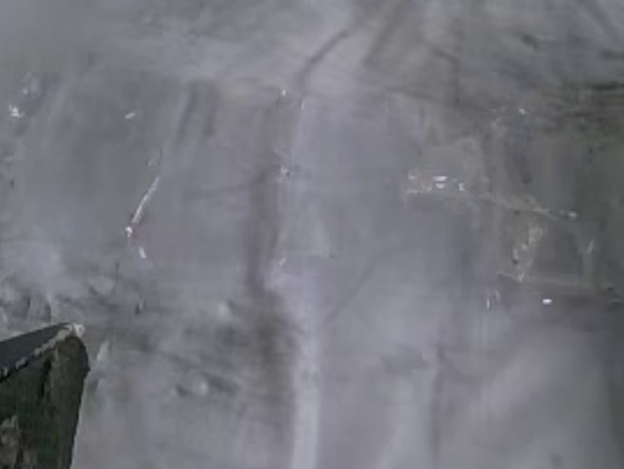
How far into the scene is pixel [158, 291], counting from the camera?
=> 11.0 centimeters.
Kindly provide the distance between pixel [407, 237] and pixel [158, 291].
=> 3.1 centimeters.
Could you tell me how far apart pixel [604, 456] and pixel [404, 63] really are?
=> 6.9 centimeters.
